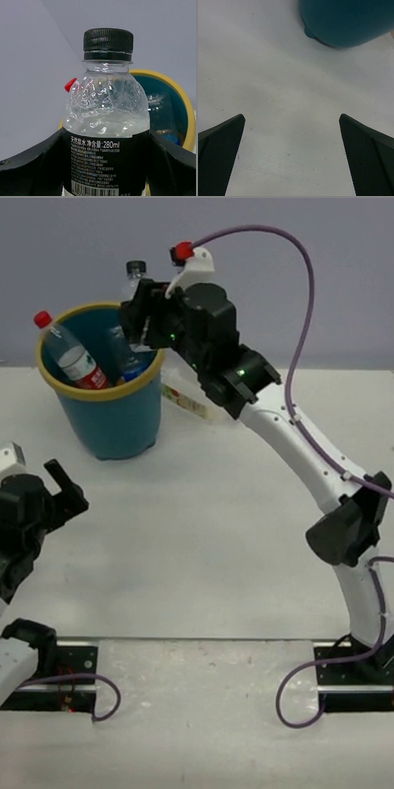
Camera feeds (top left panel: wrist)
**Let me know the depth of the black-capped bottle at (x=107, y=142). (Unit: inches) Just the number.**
3.6

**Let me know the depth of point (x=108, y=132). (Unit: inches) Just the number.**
3.7

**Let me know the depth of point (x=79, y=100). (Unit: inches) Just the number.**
4.2

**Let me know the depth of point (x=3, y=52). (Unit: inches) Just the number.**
20.3

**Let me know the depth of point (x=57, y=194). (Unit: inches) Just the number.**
4.2

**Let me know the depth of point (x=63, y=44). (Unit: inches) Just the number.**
25.8

